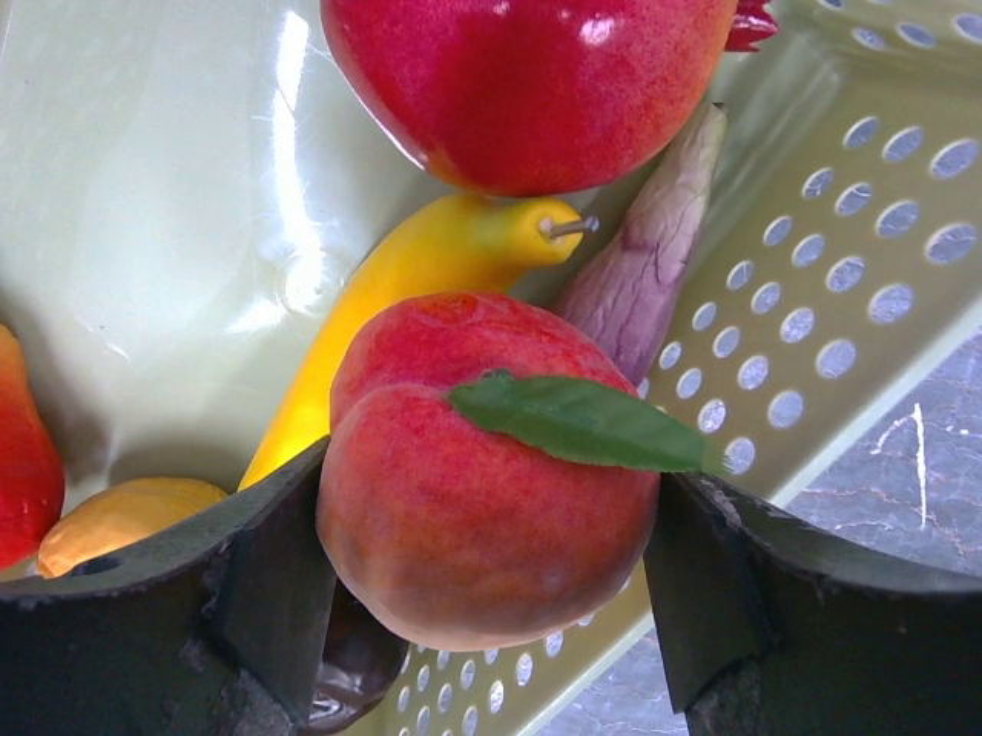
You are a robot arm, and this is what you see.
physical length of the green leaf @ (577,420) - 4 centimeters
depth reading for the green leaf @ (577,420) - 9 centimeters
distance from camera to the red fruit @ (516,98) - 10 centimeters
